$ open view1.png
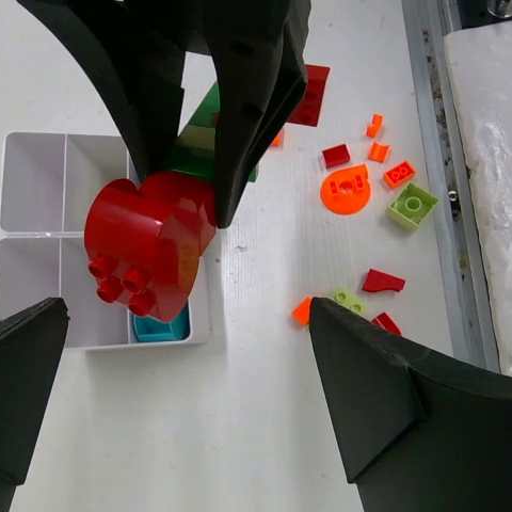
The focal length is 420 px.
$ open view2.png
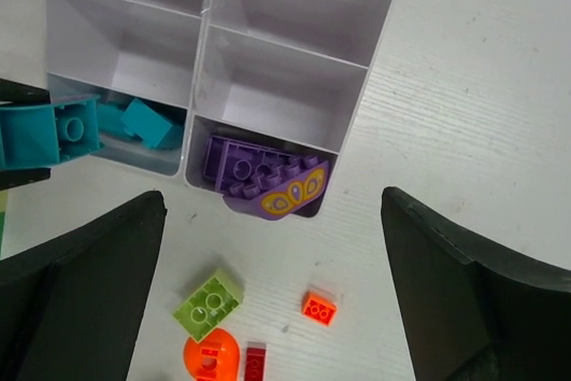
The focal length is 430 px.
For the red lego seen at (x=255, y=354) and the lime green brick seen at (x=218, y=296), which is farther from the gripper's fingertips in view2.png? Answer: red lego
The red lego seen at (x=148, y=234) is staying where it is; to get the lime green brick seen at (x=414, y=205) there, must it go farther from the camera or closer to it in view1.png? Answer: closer
